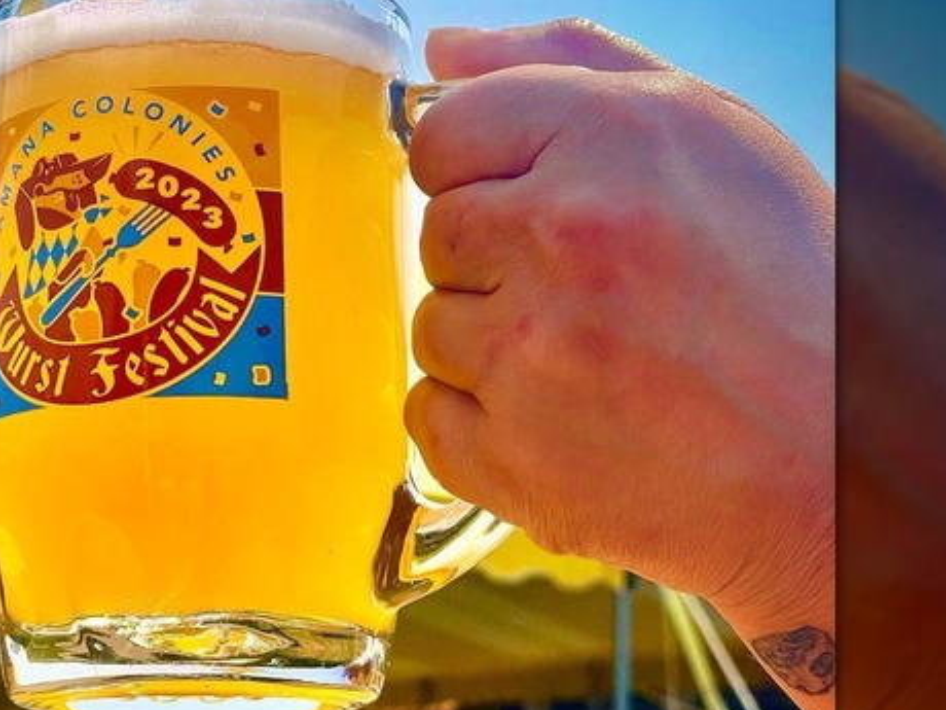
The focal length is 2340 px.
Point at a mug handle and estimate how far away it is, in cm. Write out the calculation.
Pixel: (422, 503)
Edges: (414, 83), (430, 589)
Apparent size = √((430 - 414)² + (589 - 83)²) = 506 px
Physical size ≈ 9.7 cm
Distance = focal length × physical size / apparent size = 2340 × 9.7 / 506 = 44.9 cm
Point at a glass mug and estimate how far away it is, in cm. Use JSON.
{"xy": [198, 342], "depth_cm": 42.3}
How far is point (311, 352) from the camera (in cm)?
43.3
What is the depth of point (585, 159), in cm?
43.7
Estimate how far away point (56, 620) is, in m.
0.440
